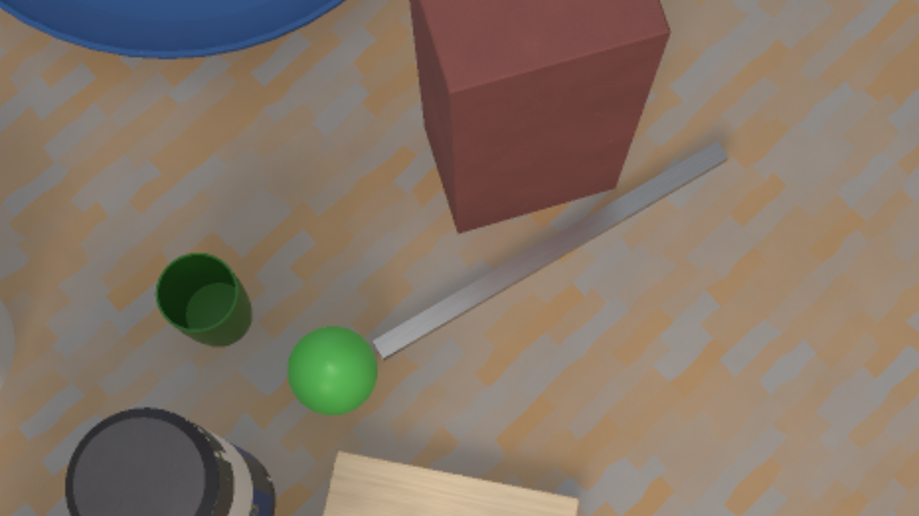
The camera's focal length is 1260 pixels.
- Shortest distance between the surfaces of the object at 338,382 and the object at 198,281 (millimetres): 25
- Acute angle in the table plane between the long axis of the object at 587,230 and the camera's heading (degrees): 62
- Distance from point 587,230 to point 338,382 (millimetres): 139
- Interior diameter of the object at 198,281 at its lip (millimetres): 32
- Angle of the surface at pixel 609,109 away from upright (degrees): 0
